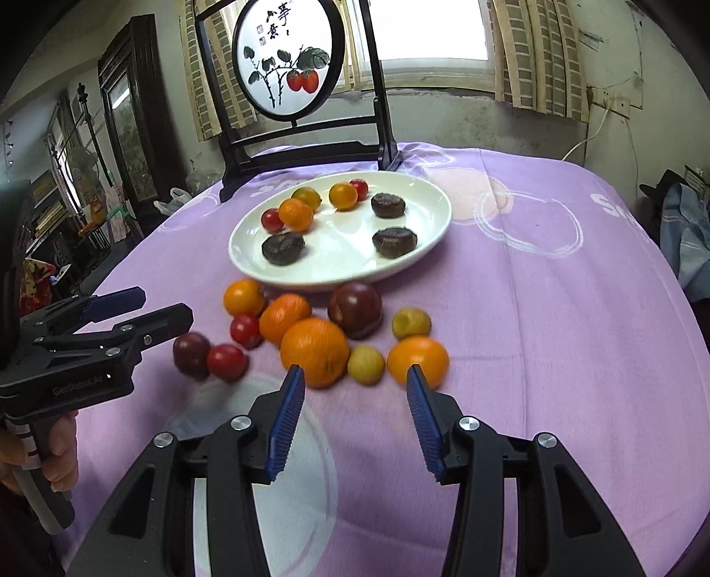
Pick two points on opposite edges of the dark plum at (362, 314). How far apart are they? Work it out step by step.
True span ≈ 4.3 cm
Edges: (337, 288), (377, 329)
Span in the image = √((377 - 337)² + (329 - 288)²) = 57 px
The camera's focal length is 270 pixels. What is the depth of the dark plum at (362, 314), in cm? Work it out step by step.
Depth = focal length · true span / span in the image = 270 · 4.3 / 57 = 20.4 cm
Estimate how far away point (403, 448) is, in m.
0.147
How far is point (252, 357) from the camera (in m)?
0.212
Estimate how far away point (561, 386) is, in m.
0.146
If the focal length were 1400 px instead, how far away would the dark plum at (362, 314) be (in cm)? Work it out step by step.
Depth = focal length · true span / span in the image = 1400 · 4.3 / 57 = 105.6 cm
